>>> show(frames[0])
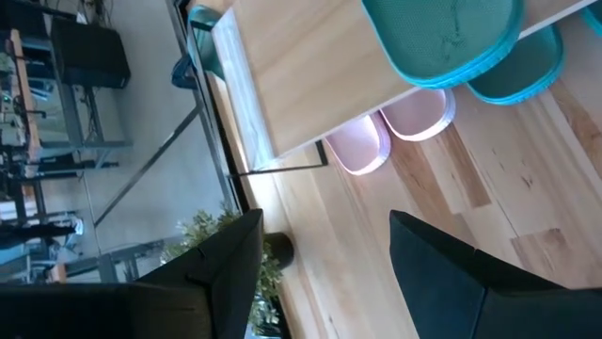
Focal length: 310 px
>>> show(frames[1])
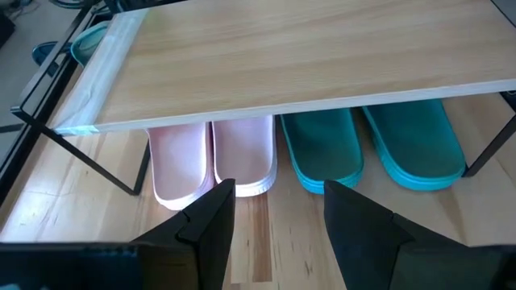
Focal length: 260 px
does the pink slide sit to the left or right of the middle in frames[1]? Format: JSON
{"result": "left"}
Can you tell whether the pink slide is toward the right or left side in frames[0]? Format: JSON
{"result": "right"}
